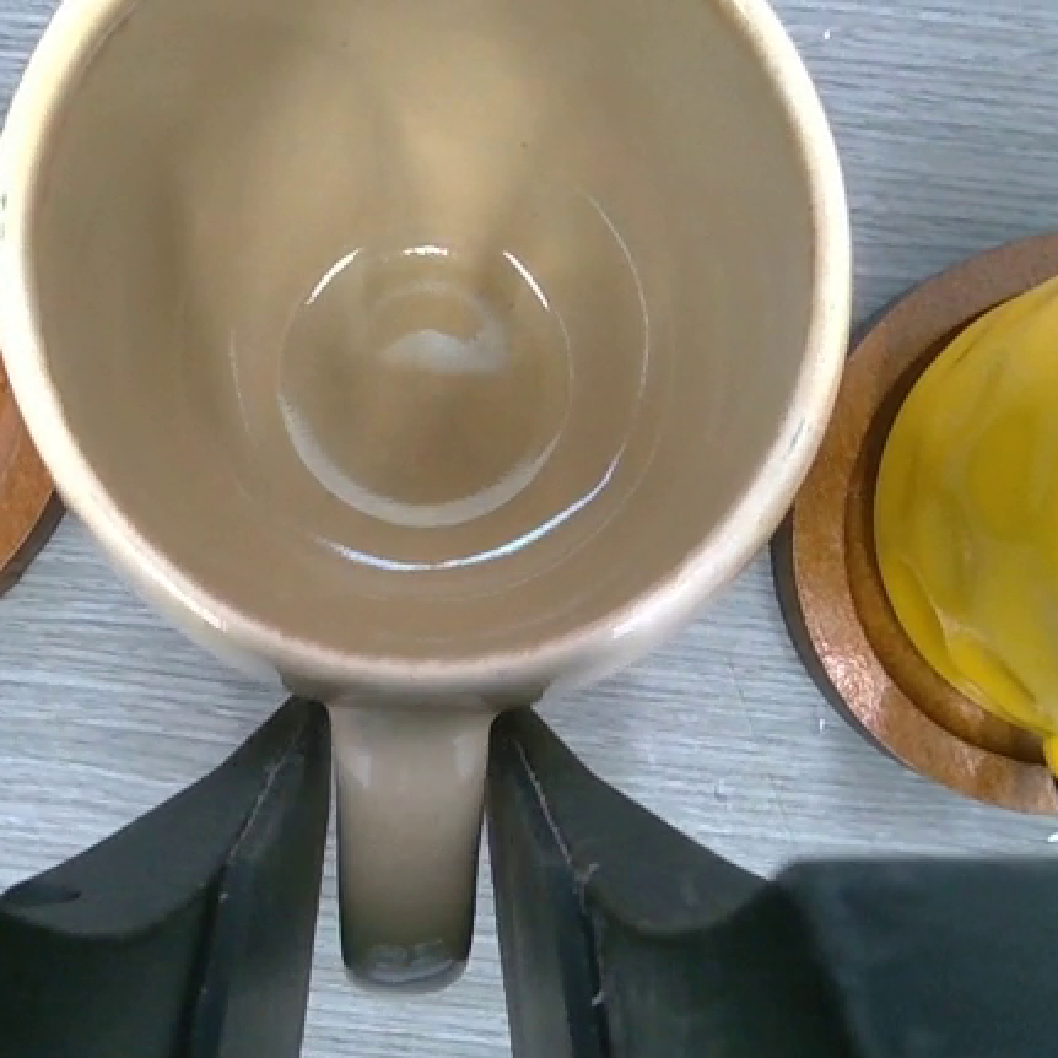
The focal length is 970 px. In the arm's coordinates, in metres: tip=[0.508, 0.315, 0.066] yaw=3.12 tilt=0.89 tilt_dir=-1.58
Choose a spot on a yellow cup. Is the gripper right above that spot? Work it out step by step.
Yellow cup: at (1046, 467)
Going straight down, the gripper lands at: (404, 715)
Error right in the image: about 0.082 m
Error up in the image: about 0.035 m
Image right, in the arm's axes = (cos(yaw), sin(yaw)) = (cos(3.12), sin(3.12)) = (-1.000, 0.022)
Image up, in the arm's axes = (-sin(yaw), cos(yaw)) = (-0.022, -1.000)
Move = error right * image right + error up * image up = 0.082 * (-1.000, 0.022) + 0.035 * (-0.022, -1.000) = (-0.083, -0.033) m
New position = tip + move = (0.508, 0.315) + (-0.083, -0.033) = (0.425, 0.282) m
Length of the move = sqrt((-0.083)^2 + (-0.033)^2) = 0.089 m
Lined up (within 0.02 m)? 0.089 >= 0.02, so no
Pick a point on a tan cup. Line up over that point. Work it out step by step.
Tan cup: at (423, 320)
Going straight down, the gripper lands at: (404, 715)
Error right in the image: about 0.003 m
Error up in the image: about 0.067 m
Image right, in the arm's axes = (cos(yaw), sin(yaw)) = (cos(3.12), sin(3.12)) = (-1.000, 0.022)
Image up, in the arm's axes = (-sin(yaw), cos(yaw)) = (-0.022, -1.000)
Move = error right * image right + error up * image up = 0.003 * (-1.000, 0.022) + 0.067 * (-0.022, -1.000) = (-0.004, -0.067) m
New position = tip + move = (0.508, 0.315) + (-0.004, -0.067) = (0.504, 0.248) m
Length of the move = sqrt((-0.004)^2 + (-0.067)^2) = 0.067 m
Lined up to begin with (within 0.02 m)? 0.067 >= 0.02, so no
